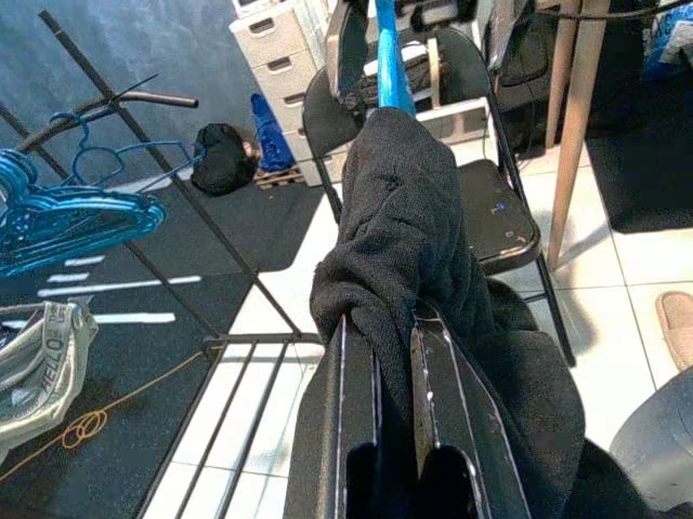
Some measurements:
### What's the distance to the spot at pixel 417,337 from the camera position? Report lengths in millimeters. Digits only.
79

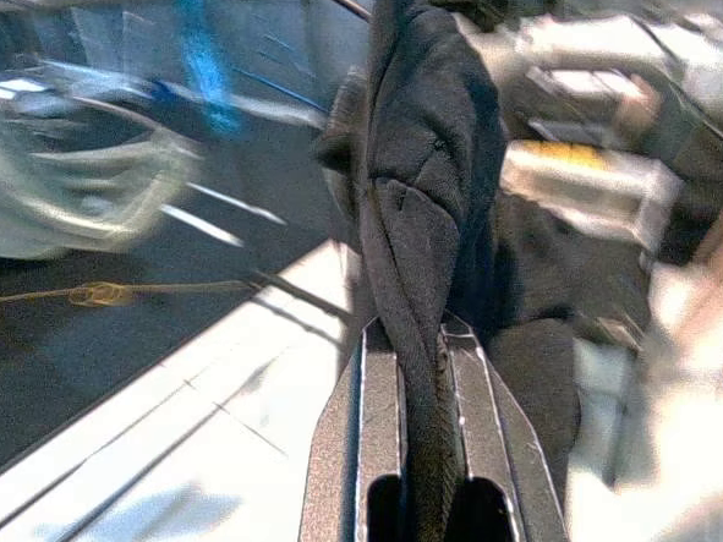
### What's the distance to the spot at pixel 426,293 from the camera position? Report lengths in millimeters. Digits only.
89

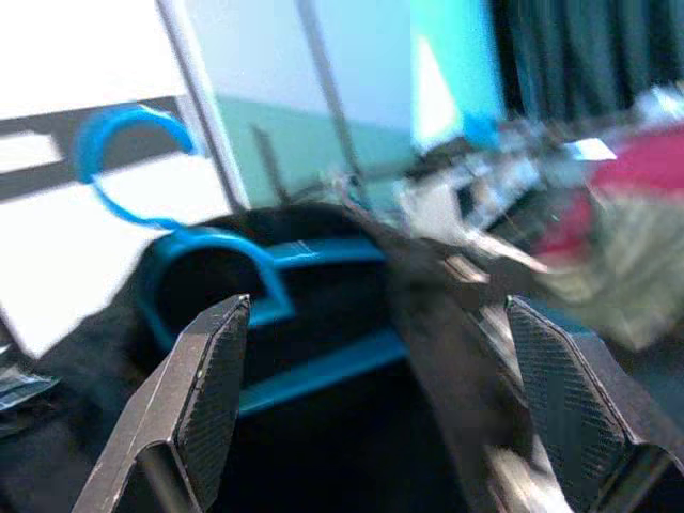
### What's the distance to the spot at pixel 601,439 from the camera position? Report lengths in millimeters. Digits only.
73

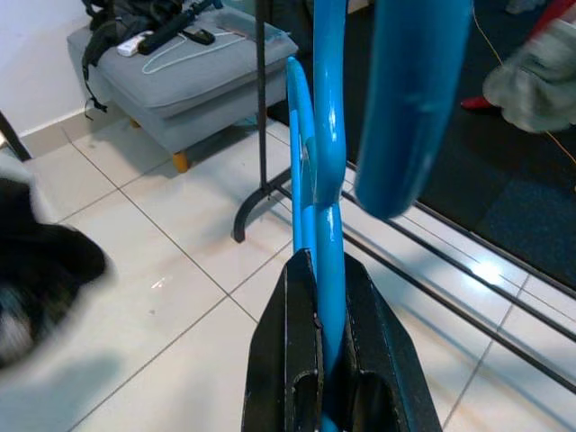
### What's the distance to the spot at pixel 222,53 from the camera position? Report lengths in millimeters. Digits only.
886

